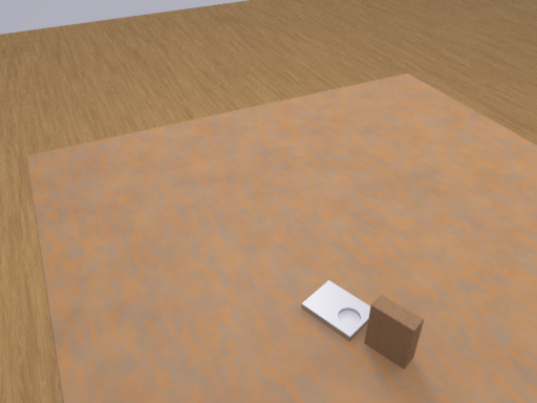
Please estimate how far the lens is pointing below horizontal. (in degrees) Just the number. 37
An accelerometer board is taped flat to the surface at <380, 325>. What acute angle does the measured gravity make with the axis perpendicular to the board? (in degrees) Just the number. 90
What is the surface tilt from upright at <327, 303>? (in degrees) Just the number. 90
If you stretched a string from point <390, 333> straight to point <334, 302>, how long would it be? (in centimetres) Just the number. 10.7
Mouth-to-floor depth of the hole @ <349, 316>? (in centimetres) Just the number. 0.5
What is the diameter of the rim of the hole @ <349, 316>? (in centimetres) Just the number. 3.1
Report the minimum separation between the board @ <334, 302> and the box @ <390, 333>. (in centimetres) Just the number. 1.5
